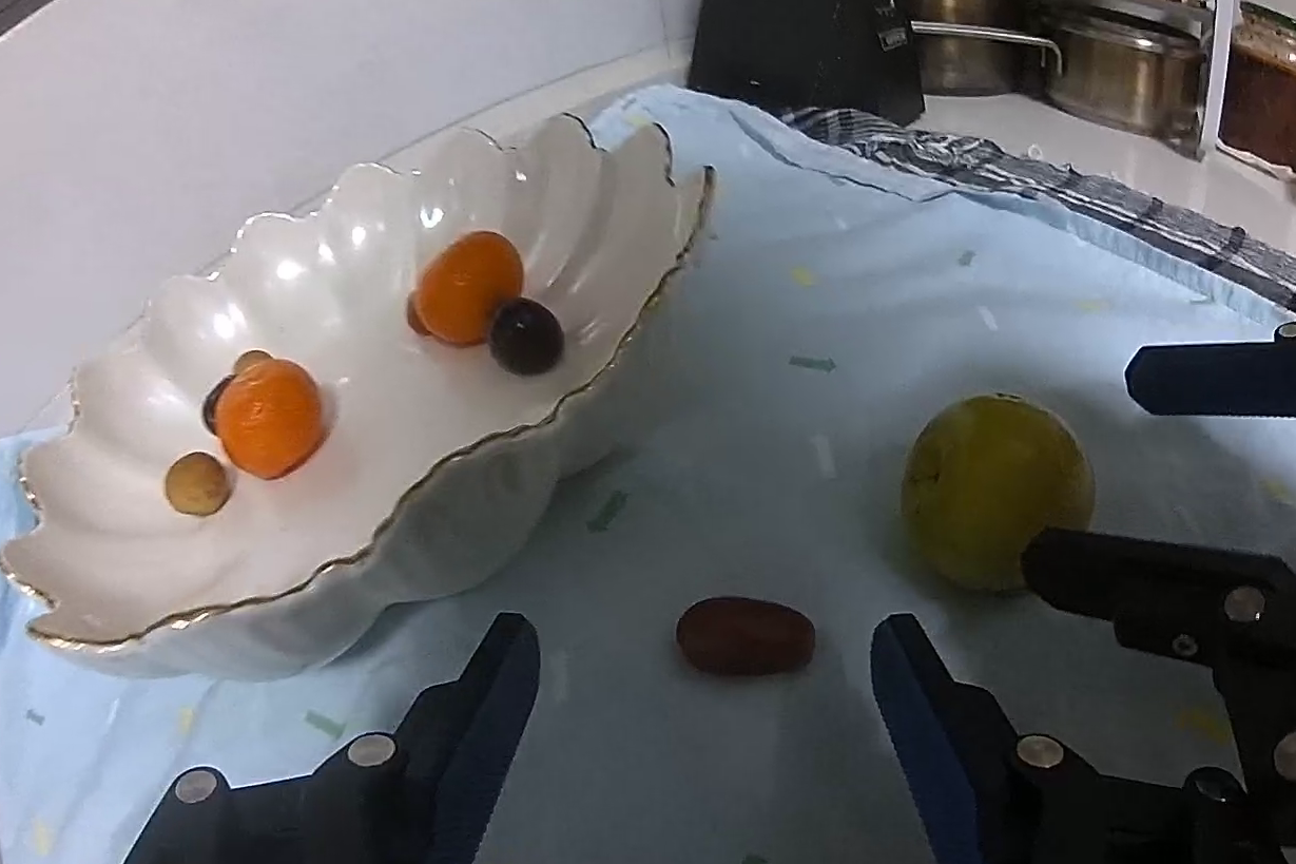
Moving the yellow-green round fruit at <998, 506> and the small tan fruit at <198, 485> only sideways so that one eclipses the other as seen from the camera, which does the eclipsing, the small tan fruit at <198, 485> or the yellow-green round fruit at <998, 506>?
the yellow-green round fruit
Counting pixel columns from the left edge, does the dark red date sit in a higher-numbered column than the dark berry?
yes
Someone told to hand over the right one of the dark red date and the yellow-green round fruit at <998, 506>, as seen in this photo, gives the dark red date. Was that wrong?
yes
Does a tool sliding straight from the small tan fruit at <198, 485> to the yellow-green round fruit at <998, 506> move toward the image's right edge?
yes
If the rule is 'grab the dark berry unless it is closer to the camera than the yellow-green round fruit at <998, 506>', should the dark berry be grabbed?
yes
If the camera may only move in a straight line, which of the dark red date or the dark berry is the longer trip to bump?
the dark berry
